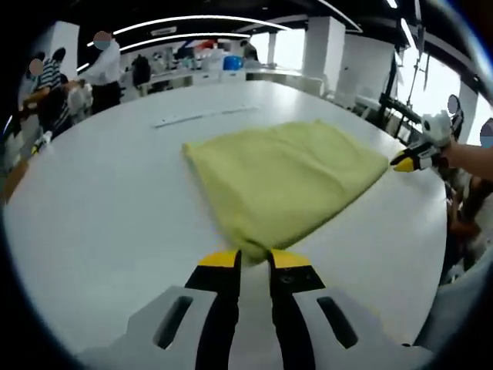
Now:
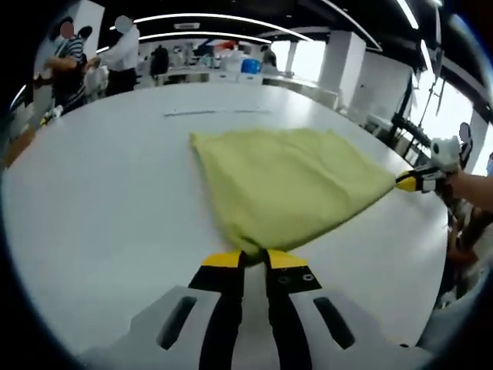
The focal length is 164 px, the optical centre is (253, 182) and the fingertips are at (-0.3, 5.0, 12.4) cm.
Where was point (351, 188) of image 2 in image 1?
[344, 177]
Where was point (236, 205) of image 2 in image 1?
[235, 209]
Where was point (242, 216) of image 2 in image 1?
[240, 219]
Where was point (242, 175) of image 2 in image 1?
[236, 179]
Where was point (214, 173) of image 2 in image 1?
[210, 180]
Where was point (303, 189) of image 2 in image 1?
[296, 185]
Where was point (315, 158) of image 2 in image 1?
[306, 151]
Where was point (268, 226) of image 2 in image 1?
[267, 226]
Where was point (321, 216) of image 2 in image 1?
[316, 210]
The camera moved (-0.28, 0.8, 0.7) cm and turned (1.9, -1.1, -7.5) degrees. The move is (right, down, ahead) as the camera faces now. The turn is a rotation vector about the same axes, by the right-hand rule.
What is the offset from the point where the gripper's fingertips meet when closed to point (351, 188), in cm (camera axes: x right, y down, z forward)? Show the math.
Match in image 1: (344, 177)
Lens distortion: too large to triangulate
Depth ≈ 19.7 cm
Right of the camera ≈ 13.6 cm
Down from the camera ≈ 0.9 cm
From the fingertips = (right, down, depth) - fingertips = (13.6, 0.9, 19.7) - (-0.3, 5.0, 12.4) = (13.9, -4.1, 7.3) cm
Is that point where the fingertips would close? no
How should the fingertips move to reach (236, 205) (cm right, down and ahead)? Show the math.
Match in image 1: (235, 209)
Lens distortion: small
With the camera's turn undone = (235, 209) rotated by (-1.9, 1.1, 7.5) degrees = (234, 212)
Parallax in y = 212 - 205 = 7 px, too small to triangulate
Depth ≈ 14.7 cm
Right of the camera = (x - centre x) * depth / focal length = (236 - 253) * 14.7 / 164 = -1.5 cm
Down from the camera = (y - centre y) * depth / focal length = (205 - 182) * 14.7 / 164 = 2.1 cm
From the fingertips = (right, down, depth) - fingertips = (-1.5, 2.1, 14.7) - (-0.3, 5.0, 12.4) = (-1.2, -2.9, 2.3) cm
Is that point where the fingertips would close? no
